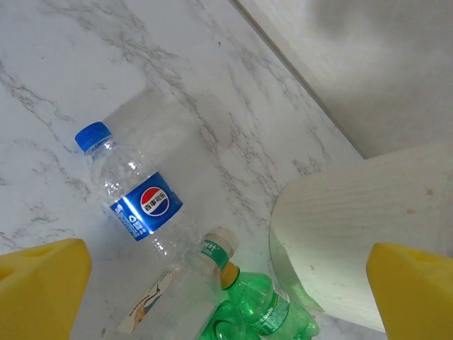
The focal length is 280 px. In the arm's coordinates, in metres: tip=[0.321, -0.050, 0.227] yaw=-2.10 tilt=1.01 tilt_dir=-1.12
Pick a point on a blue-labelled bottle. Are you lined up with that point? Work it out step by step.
Blue-labelled bottle: at (138, 202)
Where the gripper would land if it went straight down: (74, 244)
Gap right in the picture ≈ 0.034 m
Gap up in the picture ≈ 0.039 m
Picture right, in the arm's axes = (cos(yaw), sin(yaw)) = (cos(-2.10), sin(-2.10)) = (-0.505, -0.863)
Picture up, in the arm's axes = (-sin(yaw), cos(yaw)) = (0.863, -0.505)
Move = gap right × picture right + gap up × picture up = 0.034 × (-0.505, -0.863) + 0.039 × (0.863, -0.505) = (0.016, -0.049) m
Goal = tip + move = (0.321, -0.050) + (0.016, -0.049) = (0.337, -0.099) m
Distance to move = √(0.016² + (-0.049)²) = 0.052 m
Lined up (within 0.02 m)? 0.052 ≥ 0.02, so no
